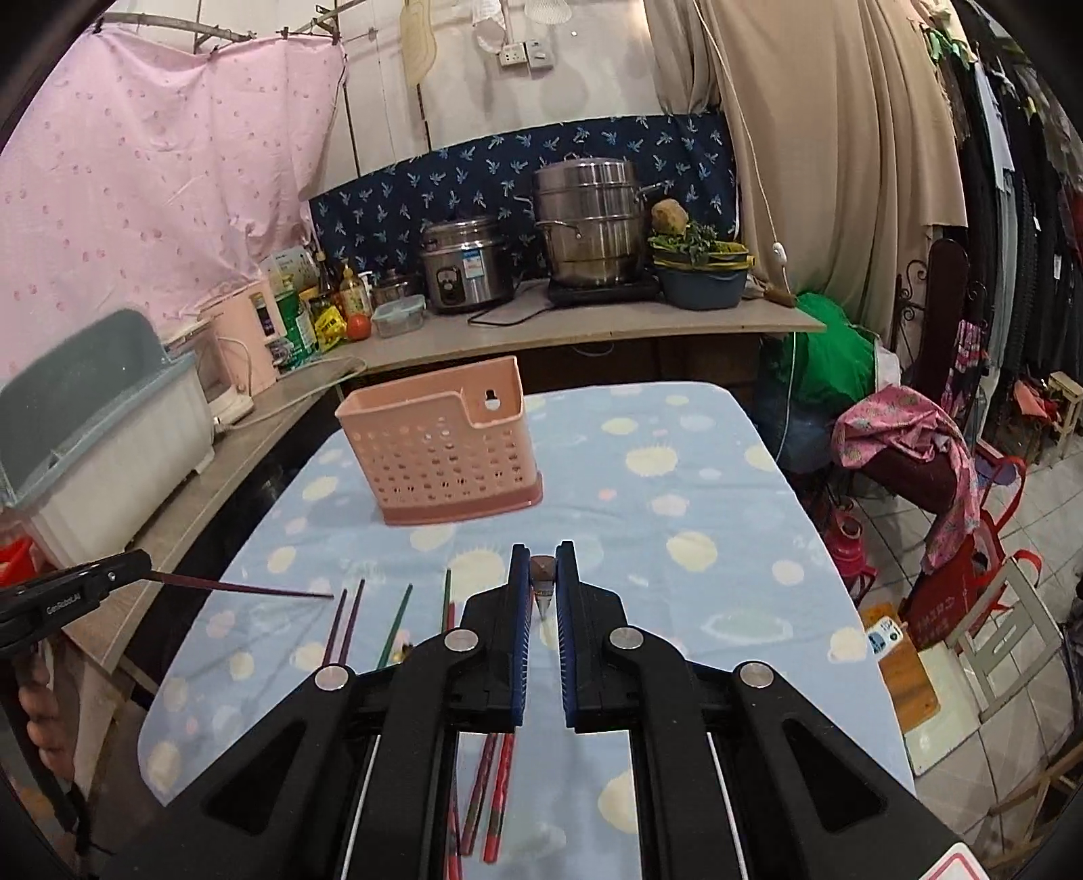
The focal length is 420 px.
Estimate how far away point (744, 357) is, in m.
0.929
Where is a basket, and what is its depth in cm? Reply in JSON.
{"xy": [441, 444], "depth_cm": 39.5}
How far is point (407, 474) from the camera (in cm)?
41.7
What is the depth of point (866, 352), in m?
0.886
